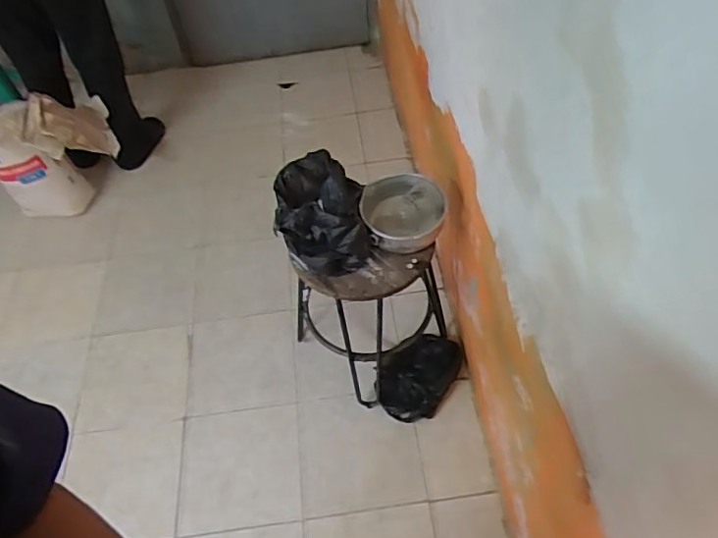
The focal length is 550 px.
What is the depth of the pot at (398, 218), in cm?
125.4
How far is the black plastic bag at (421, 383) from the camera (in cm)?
152.0
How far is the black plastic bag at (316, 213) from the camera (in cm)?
121.0
